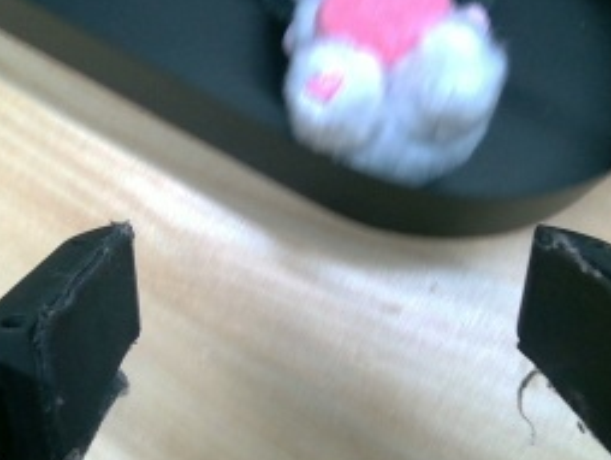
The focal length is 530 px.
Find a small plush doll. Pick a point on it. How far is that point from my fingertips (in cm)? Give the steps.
Where the fingertips would meet: at (326, 266), depth: about 11.2 cm
Small plush doll: at (398, 61), depth: about 11.8 cm
Forward = object depth - fingertip depth = 11.8 - 11.2 = 0.6 cm
Right of the fingertips: about 1.7 cm
Down from the fingertips: about -4.6 cm
Distance = sqrt(forward^2 + right^2 + down^2) = sqrt(0.6^2 + 1.7^2 + (-4.6)^2) = 4.9 cm
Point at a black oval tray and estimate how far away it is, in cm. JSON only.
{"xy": [145, 13], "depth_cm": 17.7}
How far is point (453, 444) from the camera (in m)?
0.133
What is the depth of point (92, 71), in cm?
16.1
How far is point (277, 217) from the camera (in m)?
0.154
